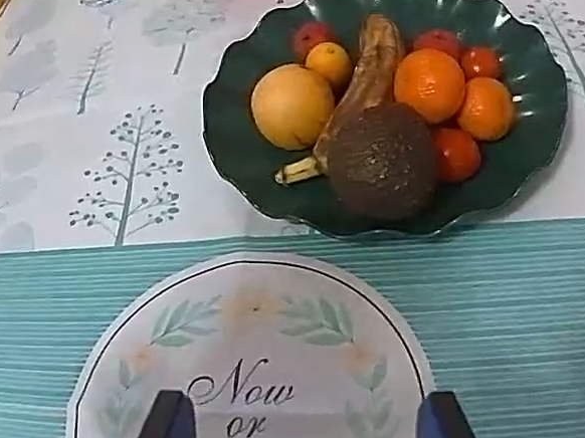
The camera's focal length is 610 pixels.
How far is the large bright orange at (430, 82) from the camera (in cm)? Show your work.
Real size ≈ 4.3 cm
Edges: (401, 62), (461, 103)
Size in the image = √((461 − 401)² + (103 − 62)²) = 73 px
Distance = focal length × real size / size in the image = 610 × 4.3 / 73 = 35.9 cm
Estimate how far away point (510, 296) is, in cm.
32.3
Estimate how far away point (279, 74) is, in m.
0.373
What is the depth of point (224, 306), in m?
0.352
